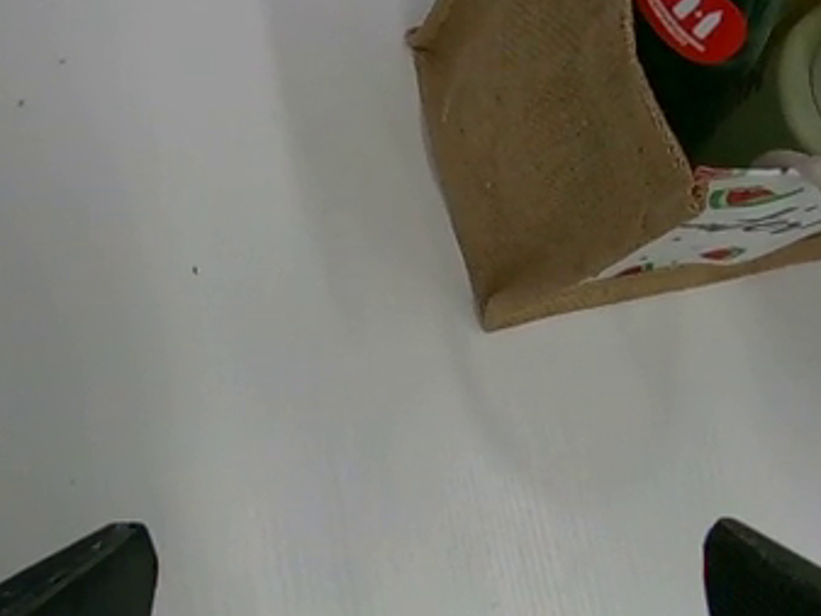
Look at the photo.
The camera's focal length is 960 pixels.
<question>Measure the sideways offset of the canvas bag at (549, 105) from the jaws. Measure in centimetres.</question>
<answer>4.3 right</answer>
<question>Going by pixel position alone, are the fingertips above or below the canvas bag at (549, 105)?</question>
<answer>below</answer>
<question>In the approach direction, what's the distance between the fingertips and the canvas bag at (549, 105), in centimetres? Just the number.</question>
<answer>21.0</answer>
